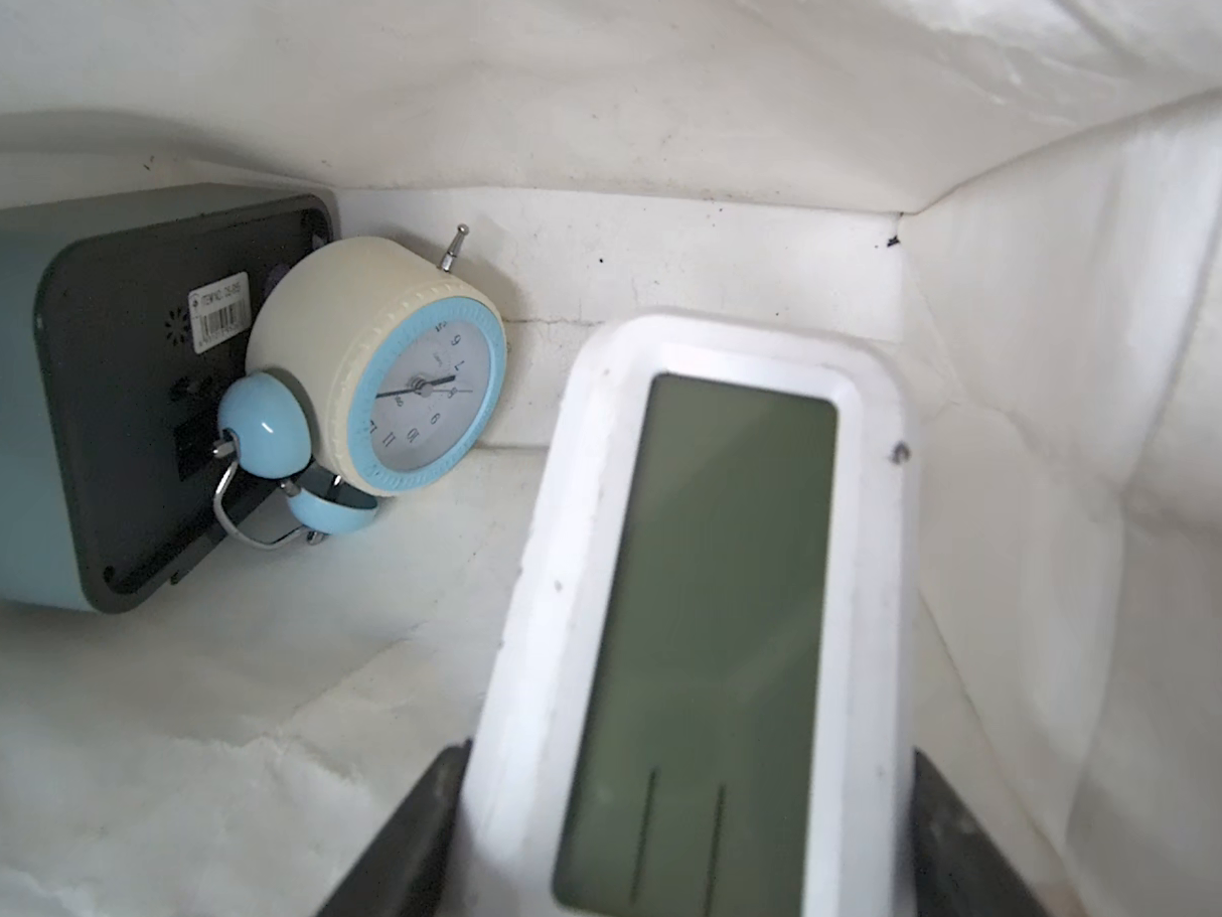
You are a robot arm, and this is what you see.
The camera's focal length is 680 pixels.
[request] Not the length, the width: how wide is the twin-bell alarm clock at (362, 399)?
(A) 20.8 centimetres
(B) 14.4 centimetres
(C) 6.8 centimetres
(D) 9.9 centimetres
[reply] D
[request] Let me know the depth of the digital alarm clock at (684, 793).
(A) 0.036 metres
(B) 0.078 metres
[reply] B
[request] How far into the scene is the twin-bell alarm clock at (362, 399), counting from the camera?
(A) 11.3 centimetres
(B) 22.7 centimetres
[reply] B
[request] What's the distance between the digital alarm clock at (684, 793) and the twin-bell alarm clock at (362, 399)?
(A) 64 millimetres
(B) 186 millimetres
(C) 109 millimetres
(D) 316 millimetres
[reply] B
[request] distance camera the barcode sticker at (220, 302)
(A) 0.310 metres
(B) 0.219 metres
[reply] B
